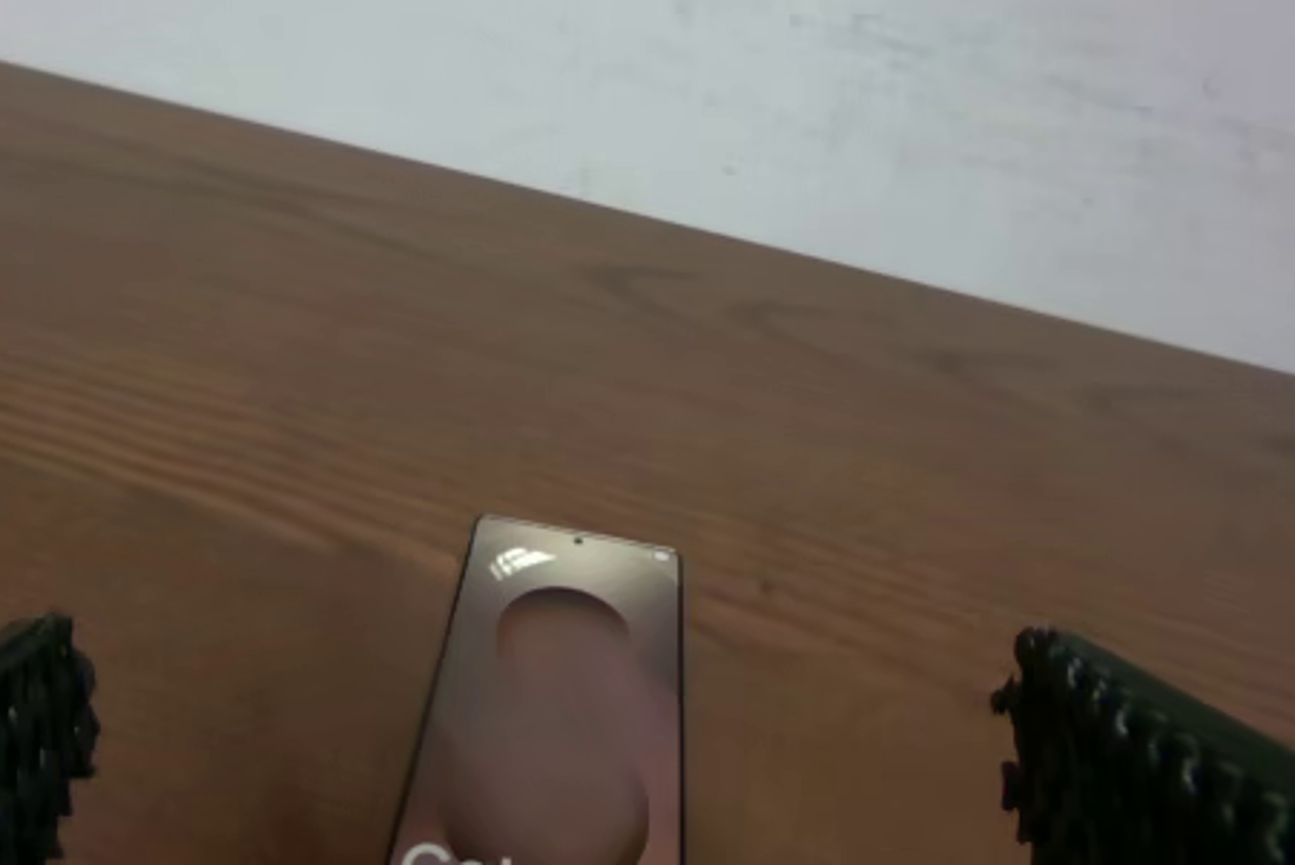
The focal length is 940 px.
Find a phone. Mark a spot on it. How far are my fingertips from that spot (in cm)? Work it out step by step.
Where the fingertips would meet: at (557, 680), depth ~ 9.5 cm
Phone: at (544, 780), depth ~ 26.1 cm
Forward = object depth - fingertip depth = 26.1 - 9.5 = 16.6 cm
Right of the fingertips ~ -0.6 cm
Down from the fingertips ~ 8.7 cm
Straight-line distance = sqrt(forward**2 + right**2 + down**2) = sqrt(16.6**2 + (-0.6)**2 + 8.7**2) = 18.8 cm
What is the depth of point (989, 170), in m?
0.58
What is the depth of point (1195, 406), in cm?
54.6
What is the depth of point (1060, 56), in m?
0.54
